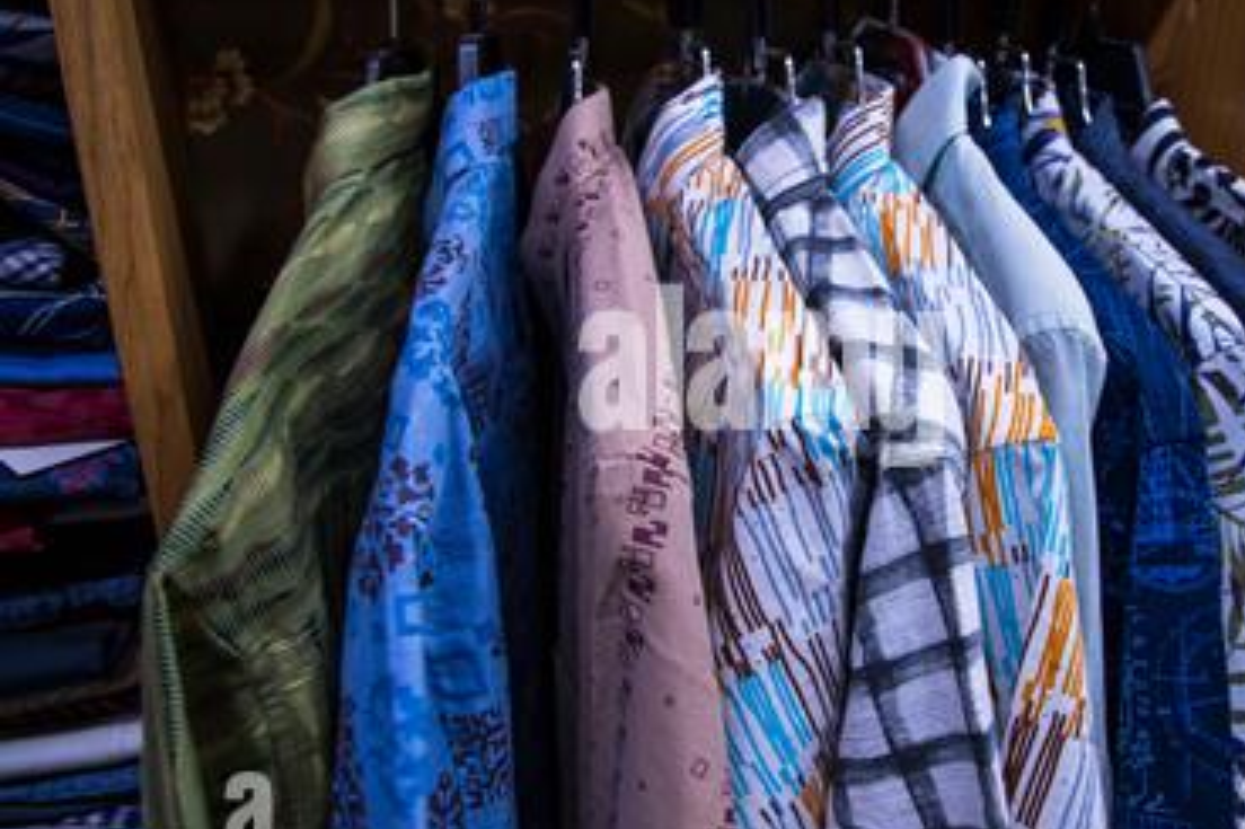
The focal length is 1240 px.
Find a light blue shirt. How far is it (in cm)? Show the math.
Position in the image: (1023, 309)
Edges: (942, 65), (1104, 722)
Apparent size = √((1104 - 942)² + (722 - 65)²) = 677 px
True size ≈ 52.1 cm
Depth = focal length × true size / apparent size = 1240 × 52.1 / 677 = 95.4 cm
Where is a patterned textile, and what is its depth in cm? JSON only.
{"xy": [762, 485], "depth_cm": 81.0}
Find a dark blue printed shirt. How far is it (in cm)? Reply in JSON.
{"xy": [1148, 570], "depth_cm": 95.2}
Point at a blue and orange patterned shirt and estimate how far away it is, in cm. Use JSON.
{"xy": [999, 509], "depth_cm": 86.6}
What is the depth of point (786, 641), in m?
0.82
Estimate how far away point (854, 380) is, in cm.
83.8
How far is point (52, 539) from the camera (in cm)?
99.0
